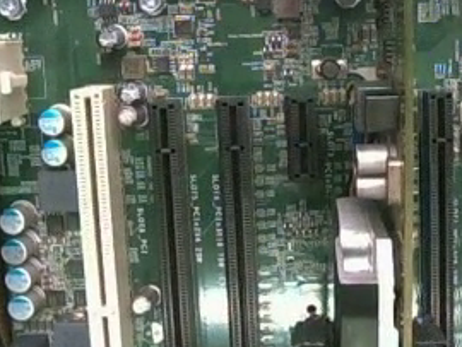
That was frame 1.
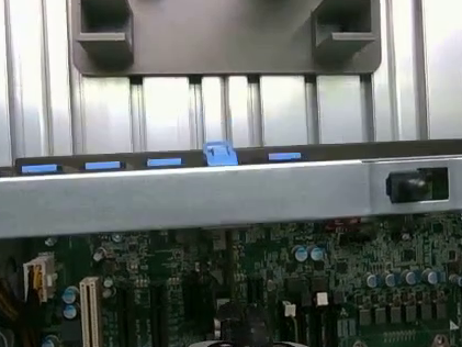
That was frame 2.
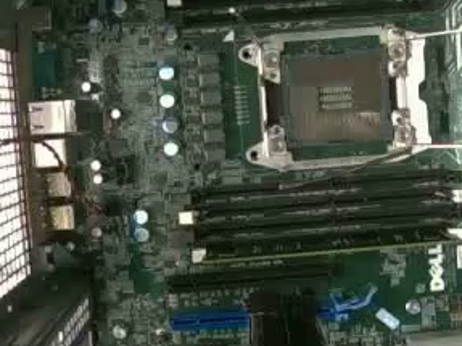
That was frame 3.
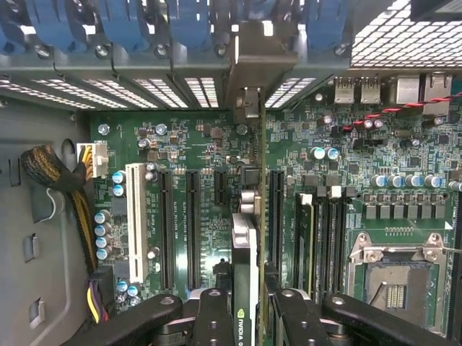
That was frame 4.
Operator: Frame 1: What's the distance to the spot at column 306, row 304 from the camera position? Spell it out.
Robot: Twenty-two centimetres.
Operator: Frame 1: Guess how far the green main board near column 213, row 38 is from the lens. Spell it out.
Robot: Twenty centimetres.
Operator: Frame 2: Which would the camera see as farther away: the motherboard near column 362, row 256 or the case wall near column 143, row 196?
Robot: The motherboard.
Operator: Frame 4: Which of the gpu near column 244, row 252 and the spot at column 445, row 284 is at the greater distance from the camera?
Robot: The spot at column 445, row 284.
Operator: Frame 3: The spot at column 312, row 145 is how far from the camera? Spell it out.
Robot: Thirty-five centimetres.
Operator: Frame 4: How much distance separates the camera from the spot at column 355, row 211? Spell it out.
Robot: Twenty-one centimetres.
